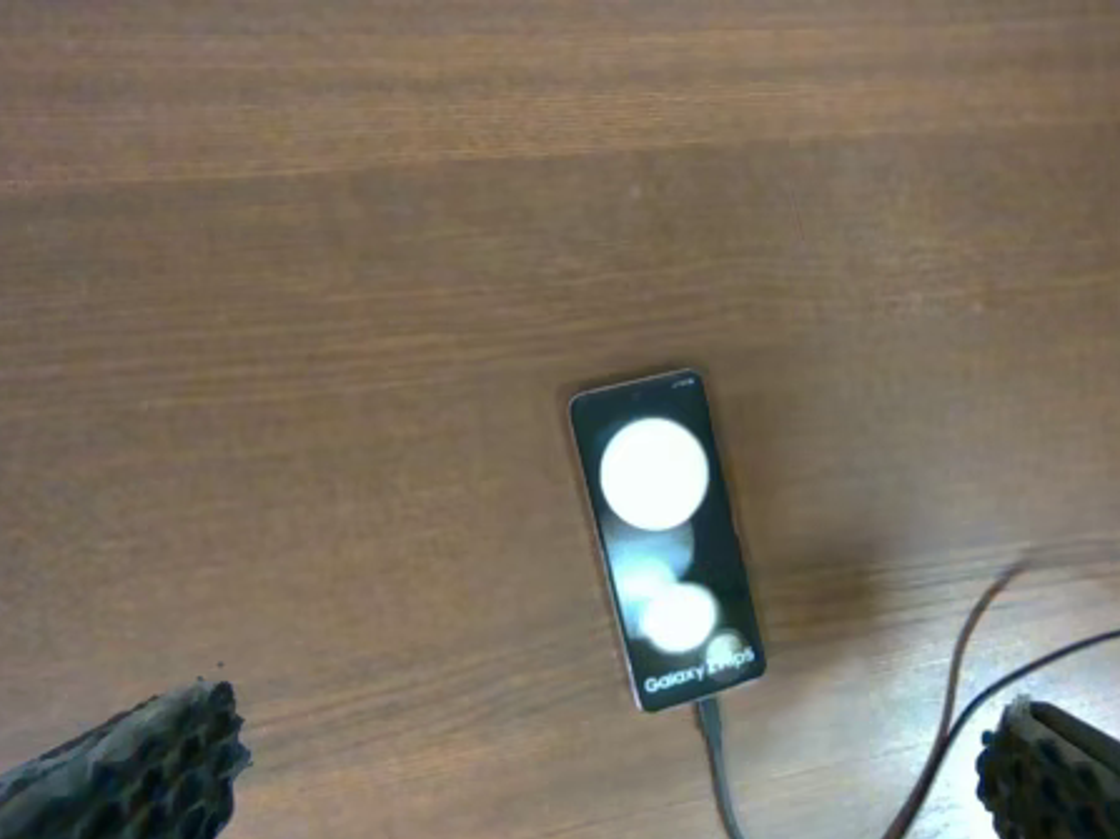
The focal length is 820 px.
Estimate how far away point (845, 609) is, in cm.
44.1
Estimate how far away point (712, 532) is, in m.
0.418
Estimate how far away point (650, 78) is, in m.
0.421
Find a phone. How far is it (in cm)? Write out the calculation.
Location: (642, 422)
Edge pixels: (632, 383), (703, 695)
Size in the image = √((703 - 632)² + (695 - 383)²) = 320 px
Physical size ≈ 16.3 cm
Depth = focal length × physical size / size in the image = 820 × 16.3 / 320 = 41.8 cm
